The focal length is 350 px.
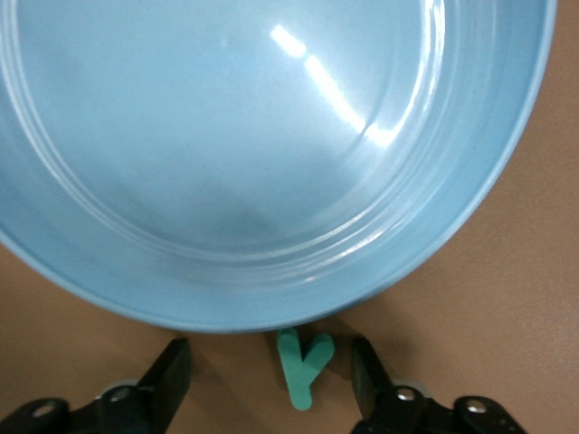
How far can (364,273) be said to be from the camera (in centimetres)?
11.6

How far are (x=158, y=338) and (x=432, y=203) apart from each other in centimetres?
12.2

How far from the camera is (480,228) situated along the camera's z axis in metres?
0.14

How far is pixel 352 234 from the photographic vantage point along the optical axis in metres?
0.12

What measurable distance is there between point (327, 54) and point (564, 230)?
0.11m

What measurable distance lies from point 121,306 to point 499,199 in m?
0.14

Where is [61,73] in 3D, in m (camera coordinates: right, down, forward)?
(-0.082, -0.052, 0.124)

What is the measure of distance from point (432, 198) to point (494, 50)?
49mm

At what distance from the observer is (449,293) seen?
14.2 cm

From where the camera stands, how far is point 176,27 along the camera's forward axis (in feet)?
0.40

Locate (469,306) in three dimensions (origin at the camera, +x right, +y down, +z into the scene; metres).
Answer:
(0.072, 0.035, 0.142)

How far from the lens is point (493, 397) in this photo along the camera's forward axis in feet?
0.49

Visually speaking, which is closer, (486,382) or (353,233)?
(353,233)

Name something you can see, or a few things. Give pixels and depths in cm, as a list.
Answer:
- blue plate (271, 162): 12.9 cm

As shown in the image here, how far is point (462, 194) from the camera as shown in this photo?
0.11 metres

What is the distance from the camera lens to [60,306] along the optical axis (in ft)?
0.48

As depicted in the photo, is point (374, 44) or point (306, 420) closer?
point (374, 44)
